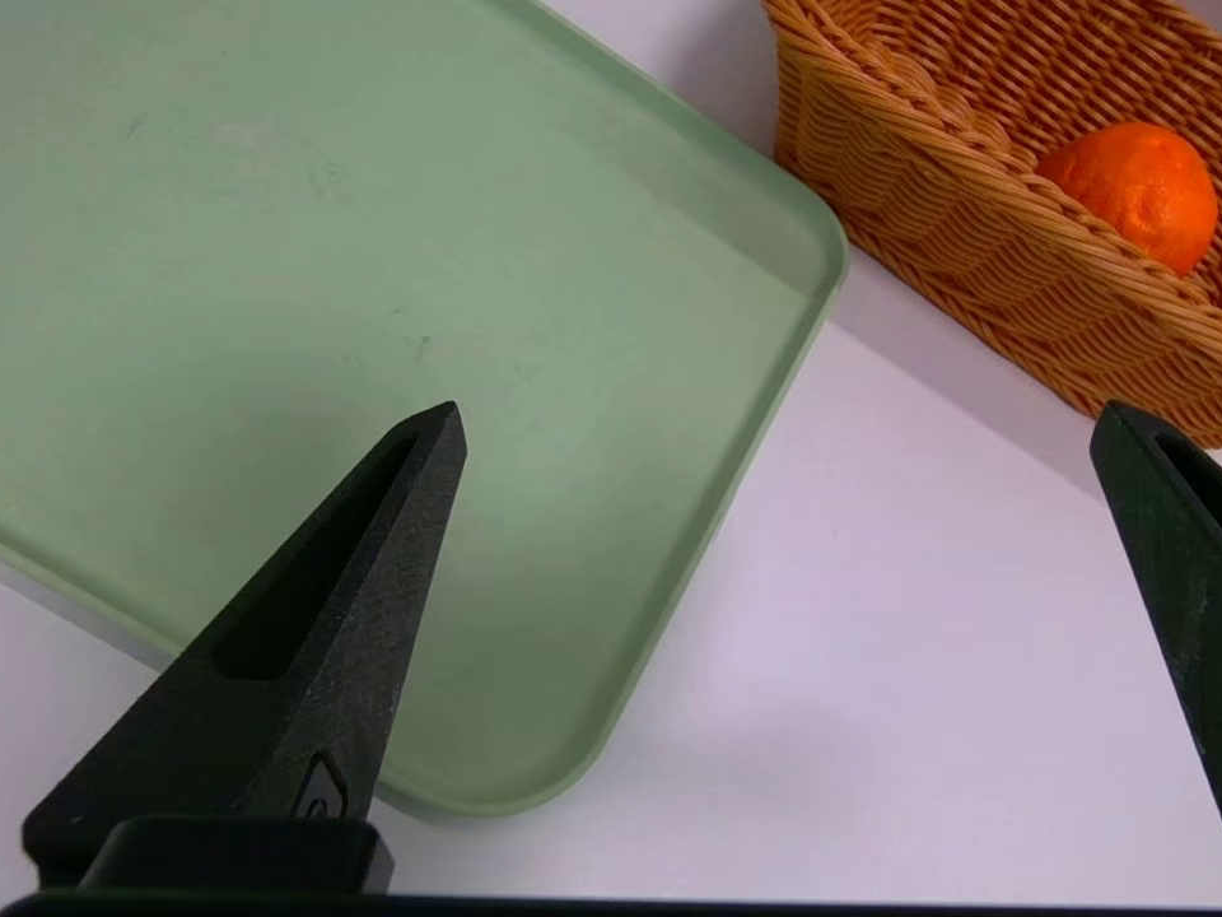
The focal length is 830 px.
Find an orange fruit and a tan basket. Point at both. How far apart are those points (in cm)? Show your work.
Orange fruit: at (1137, 191), depth ≈ 31.0 cm
Tan basket: at (1002, 294), depth ≈ 33.1 cm
Difference across the image ≈ 5.6 cm
Depth difference = 33.1 - 31.0 = 2.1 cm
Straight-line distance = √(difference across the image² + depth difference²) = √(5.6² + 2.1²) = 6.0 cm
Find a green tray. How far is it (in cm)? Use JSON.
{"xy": [264, 254], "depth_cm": 25.5}
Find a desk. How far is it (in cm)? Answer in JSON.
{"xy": [903, 662], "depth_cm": 27.9}
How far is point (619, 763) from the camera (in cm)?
23.2
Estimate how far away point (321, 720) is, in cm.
7.4
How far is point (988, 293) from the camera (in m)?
0.335
